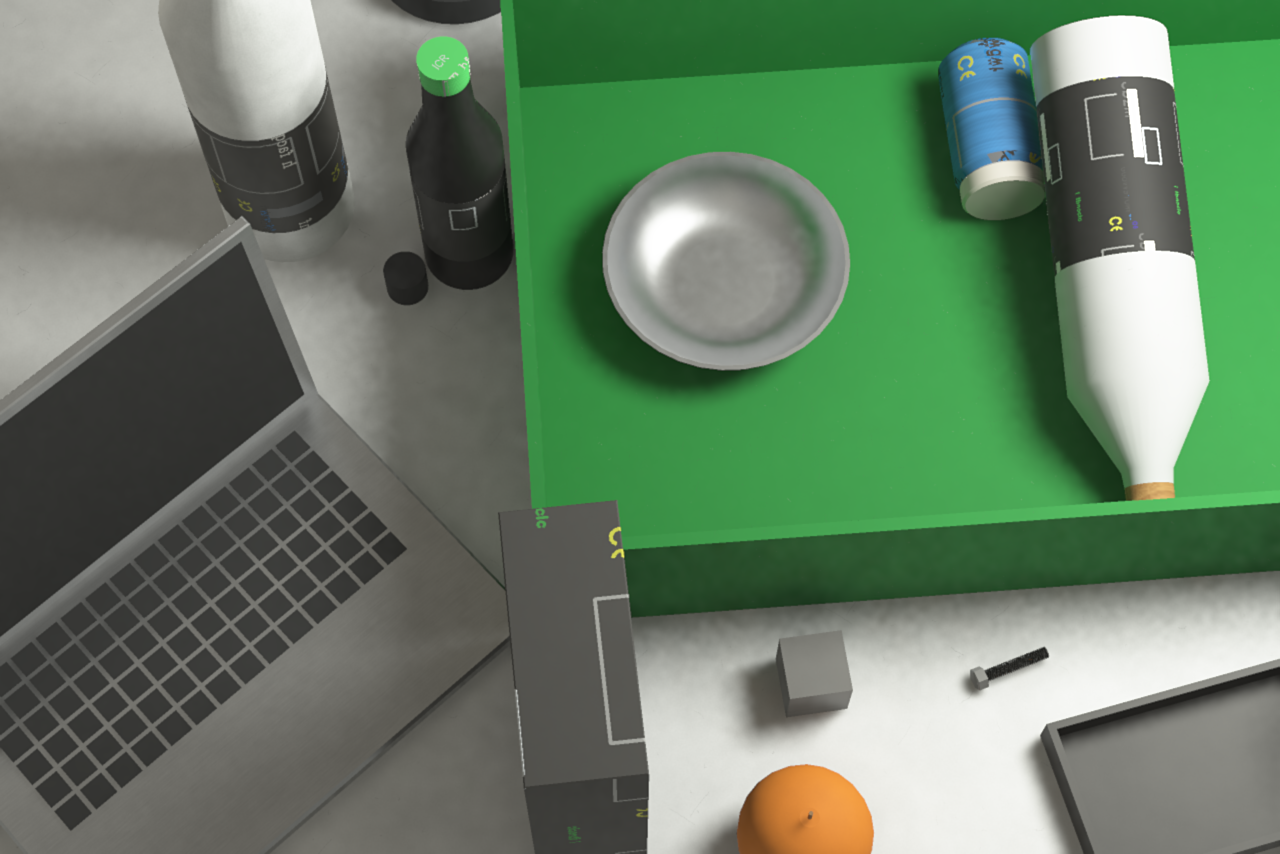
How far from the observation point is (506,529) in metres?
1.177

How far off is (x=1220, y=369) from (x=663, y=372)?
1.198 ft

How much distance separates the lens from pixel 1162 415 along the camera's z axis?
1368mm

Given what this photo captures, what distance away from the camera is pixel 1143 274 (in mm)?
1373

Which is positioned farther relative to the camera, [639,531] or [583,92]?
[583,92]

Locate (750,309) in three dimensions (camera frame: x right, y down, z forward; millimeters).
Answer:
(73, -78, 1469)

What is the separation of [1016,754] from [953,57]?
47.1 cm

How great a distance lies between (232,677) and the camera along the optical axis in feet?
4.455

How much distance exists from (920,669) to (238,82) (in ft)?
1.783

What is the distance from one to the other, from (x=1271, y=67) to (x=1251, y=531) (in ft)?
1.281

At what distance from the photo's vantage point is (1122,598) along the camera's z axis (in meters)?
1.394

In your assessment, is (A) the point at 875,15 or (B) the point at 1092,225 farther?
(A) the point at 875,15

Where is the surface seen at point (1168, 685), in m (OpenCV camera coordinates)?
(0.326, 0.160, 1.371)

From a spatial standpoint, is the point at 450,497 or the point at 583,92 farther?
the point at 583,92

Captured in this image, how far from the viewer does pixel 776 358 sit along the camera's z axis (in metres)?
1.419

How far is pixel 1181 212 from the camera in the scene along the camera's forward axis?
139.6 centimetres

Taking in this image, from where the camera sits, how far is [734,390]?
1.449 m

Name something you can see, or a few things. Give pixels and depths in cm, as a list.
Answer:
- bolt (1006, 667): 136.6 cm
